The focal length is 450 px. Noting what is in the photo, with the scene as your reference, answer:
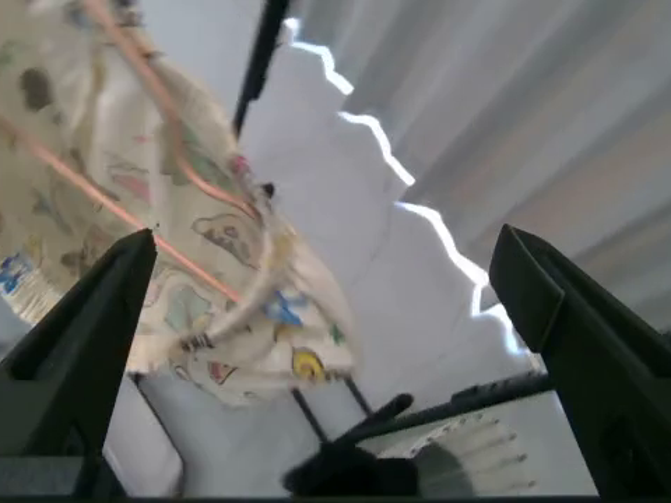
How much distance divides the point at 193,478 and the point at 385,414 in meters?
0.495

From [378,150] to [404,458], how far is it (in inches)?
46.04

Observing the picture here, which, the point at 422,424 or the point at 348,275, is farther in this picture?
the point at 348,275

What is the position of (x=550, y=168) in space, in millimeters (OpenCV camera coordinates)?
(570, -223, 1268)

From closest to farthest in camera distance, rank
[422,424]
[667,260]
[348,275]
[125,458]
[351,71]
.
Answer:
[125,458] → [422,424] → [667,260] → [348,275] → [351,71]

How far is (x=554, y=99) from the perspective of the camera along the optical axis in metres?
1.183

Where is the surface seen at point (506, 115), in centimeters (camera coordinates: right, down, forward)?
(46.8, -37.5, 129.4)

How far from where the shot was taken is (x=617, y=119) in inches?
42.82

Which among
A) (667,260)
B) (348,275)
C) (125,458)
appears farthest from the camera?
(348,275)

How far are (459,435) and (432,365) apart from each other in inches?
18.98

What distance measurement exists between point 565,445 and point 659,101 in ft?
3.045

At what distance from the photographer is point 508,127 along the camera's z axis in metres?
1.311

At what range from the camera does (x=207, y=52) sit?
1564 millimetres

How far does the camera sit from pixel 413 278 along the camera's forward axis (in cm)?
145.1

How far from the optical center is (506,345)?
146.8 cm

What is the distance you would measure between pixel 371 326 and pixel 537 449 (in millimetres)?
570

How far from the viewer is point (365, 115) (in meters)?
1.690

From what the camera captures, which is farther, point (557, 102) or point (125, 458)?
point (557, 102)

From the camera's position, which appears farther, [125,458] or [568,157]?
[568,157]

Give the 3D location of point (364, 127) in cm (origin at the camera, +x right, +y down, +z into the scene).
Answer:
(10.1, -45.1, 167.6)

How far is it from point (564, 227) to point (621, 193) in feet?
0.588

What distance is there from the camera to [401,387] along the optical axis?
1265 millimetres

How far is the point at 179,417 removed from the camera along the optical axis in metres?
1.015
